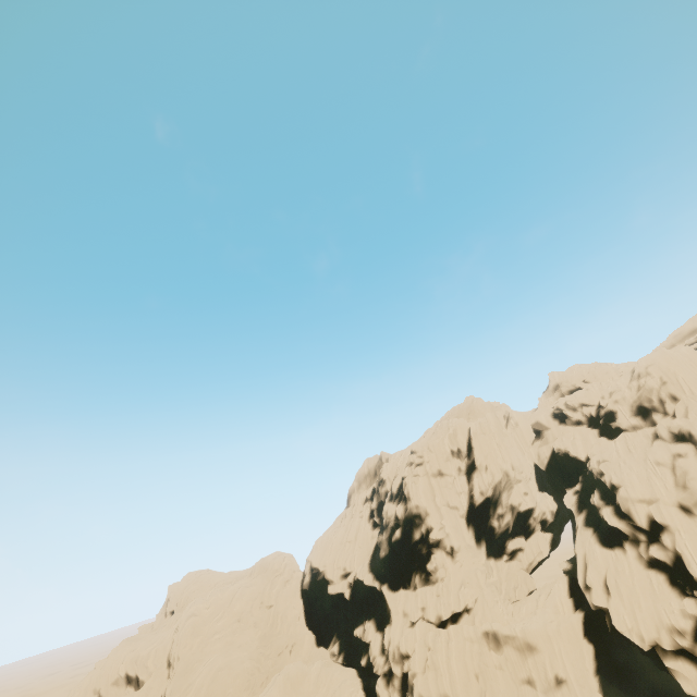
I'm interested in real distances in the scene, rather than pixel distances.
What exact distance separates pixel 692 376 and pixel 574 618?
33.2m

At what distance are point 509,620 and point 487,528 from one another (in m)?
9.95

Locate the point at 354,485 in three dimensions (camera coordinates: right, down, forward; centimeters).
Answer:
(121, 2762, 7044)

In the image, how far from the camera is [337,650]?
169ft

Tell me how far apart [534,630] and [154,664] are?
177 feet

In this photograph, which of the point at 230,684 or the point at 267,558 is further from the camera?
the point at 267,558

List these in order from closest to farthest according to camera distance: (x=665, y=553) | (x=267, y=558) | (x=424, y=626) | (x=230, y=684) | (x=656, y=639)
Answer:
(x=656, y=639), (x=665, y=553), (x=424, y=626), (x=230, y=684), (x=267, y=558)

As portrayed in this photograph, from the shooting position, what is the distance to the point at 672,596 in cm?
3056

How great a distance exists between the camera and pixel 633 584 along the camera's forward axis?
3366 centimetres

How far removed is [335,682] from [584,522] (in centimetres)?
3777

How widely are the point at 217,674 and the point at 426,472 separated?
38613 millimetres

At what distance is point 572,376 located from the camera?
225ft

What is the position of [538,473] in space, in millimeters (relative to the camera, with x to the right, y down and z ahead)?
(31986, 20988, 58656)

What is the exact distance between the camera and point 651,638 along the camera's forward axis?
29.7 m

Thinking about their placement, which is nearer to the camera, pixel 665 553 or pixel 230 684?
pixel 665 553

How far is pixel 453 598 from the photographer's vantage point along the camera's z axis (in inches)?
1544

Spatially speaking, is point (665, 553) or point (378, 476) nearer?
point (665, 553)

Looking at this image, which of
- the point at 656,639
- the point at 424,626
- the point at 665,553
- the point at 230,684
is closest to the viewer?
the point at 656,639

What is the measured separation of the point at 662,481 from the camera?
1436 inches

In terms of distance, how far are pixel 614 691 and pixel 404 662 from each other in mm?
19577

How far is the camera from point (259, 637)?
55094mm

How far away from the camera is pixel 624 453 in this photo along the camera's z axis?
43.2m

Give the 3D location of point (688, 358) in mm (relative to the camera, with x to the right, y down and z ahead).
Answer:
(48126, 1463, 49281)
